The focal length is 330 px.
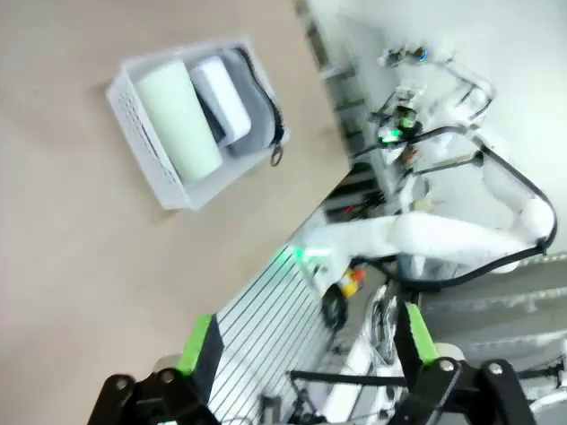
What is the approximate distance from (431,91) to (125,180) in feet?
10.602

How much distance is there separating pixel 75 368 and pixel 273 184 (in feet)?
1.671

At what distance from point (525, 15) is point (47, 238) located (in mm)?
3613

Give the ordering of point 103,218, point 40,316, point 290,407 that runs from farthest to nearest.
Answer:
point 290,407 > point 103,218 > point 40,316

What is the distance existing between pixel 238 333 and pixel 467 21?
328.0cm

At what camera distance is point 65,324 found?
306 millimetres

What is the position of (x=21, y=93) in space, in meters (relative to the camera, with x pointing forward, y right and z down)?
(0.285, -0.320, -0.147)

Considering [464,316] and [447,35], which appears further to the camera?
[464,316]

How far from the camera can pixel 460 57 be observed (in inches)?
101.90

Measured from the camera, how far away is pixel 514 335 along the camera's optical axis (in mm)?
2431

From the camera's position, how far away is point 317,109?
0.906 meters

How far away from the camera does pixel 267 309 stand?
82.6cm

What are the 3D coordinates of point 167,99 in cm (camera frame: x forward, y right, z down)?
(40.4, -15.7, -15.4)

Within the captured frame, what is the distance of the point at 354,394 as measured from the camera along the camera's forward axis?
3.135 feet

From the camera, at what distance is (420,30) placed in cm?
266.3

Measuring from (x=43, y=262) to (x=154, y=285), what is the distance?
163mm

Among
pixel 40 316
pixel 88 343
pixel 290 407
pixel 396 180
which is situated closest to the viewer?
pixel 40 316

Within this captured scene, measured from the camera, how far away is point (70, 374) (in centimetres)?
29.3

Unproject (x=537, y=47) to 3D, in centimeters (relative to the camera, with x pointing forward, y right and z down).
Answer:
(210.5, 240.3, -157.8)

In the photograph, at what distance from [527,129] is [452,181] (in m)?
1.022

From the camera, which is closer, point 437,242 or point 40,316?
point 40,316

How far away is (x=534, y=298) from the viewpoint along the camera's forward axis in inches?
103.46
